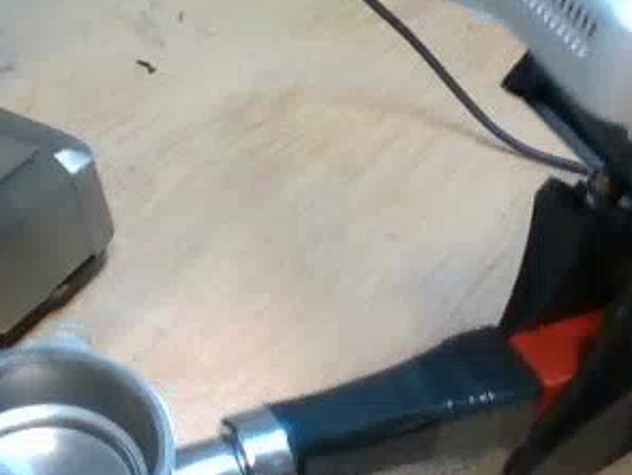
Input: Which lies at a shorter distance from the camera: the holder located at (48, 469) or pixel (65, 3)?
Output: holder located at (48, 469)
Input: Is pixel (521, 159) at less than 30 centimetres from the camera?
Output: No
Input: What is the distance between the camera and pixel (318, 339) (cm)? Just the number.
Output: 49.0
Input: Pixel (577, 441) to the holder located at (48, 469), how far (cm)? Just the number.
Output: 13.7
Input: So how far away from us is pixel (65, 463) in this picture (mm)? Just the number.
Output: 310
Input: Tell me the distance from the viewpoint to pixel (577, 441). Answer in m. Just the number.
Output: 0.343
